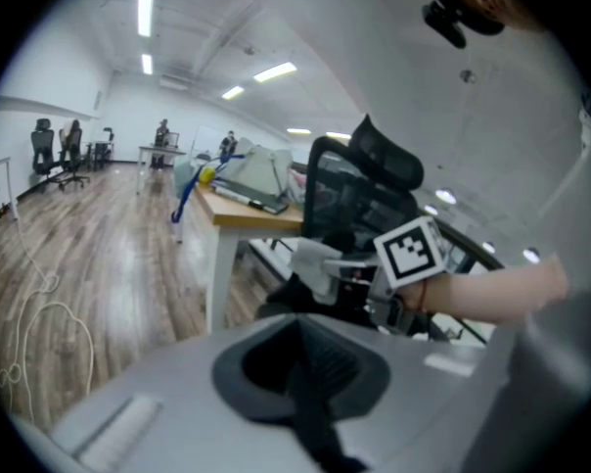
**For the log: distance between the surface at (204, 271) and the surface at (354, 280)?
A: 55.2 cm
B: 118.3 cm
C: 25.7 cm**
B

**The surface at (267, 142) and the surface at (295, 112): which of them is farther from the lens?
A: the surface at (295, 112)
B: the surface at (267, 142)**
B

**Distance, the surface at (295, 112) to the surface at (222, 272)?
A: 1304.4 cm
B: 334.0 cm
C: 828.3 cm
D: 526.0 cm**
D

**I'd like the distance from the camera to the surface at (236, 135).
A: 422.1 cm
B: 56.8 cm
C: 216.3 cm
D: 110.9 cm**
A

**Looking at this photo, is the surface at (204, 271) or the surface at (222, 272) farther from where the picture was taken?
A: the surface at (204, 271)
B: the surface at (222, 272)**
A

**In terms of distance to the camera, which is greater: the surface at (216, 320) or the surface at (354, 280)?
A: the surface at (354, 280)
B: the surface at (216, 320)**
B

